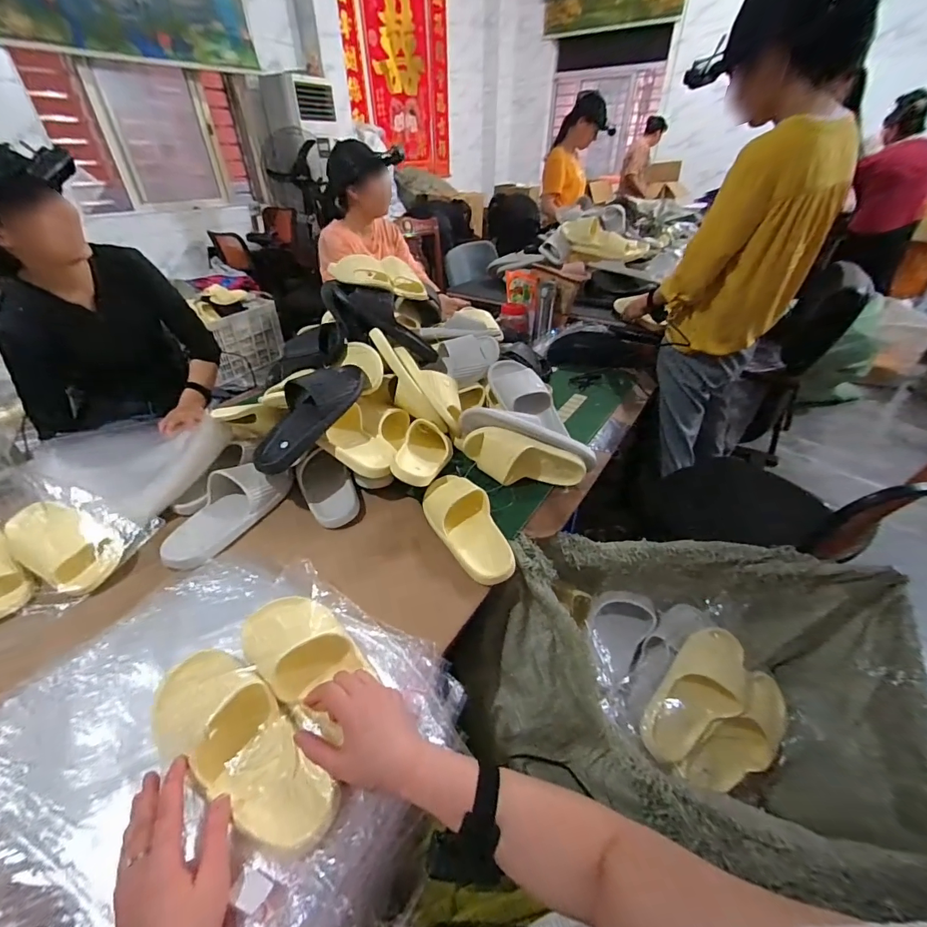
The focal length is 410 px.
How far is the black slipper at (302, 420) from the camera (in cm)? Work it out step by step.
Edge pixels: (353, 365), (256, 468)
True size parallel to the image plane: about 27.0 cm
Apparent size = sqrt((353 - 256)^2 + (468 - 365)^2) = 141 px
Distance from the camera = focal length * true size / apparent size = 410 * 27.0 / 141 = 78.5 cm
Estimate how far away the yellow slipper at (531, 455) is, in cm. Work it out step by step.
Edge pixels: (462, 439), (578, 484)
True size parallel to the image plane: about 25.2 cm
Apparent size = sqrt((578 - 462)^2 + (484 - 439)^2) = 124 px
Distance from the camera = focal length * true size / apparent size = 410 * 25.2 / 124 = 83.3 cm
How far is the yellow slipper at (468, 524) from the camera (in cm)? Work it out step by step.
Edge pixels: (435, 480), (509, 577)
True size parallel to the image plane: about 21.8 cm
Apparent size = sqrt((509 - 435)^2 + (577 - 480)^2) = 122 px
Distance from the camera = focal length * true size / apparent size = 410 * 21.8 / 122 = 73.3 cm
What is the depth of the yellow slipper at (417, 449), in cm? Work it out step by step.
Edge pixels: (435, 425), (405, 484)
True size parallel to the image plane: about 13.8 cm
Apparent size = sqrt((435 - 405)^2 + (484 - 425)^2) = 66 px
Distance from the camera = focal length * true size / apparent size = 410 * 13.8 / 66 = 85.7 cm
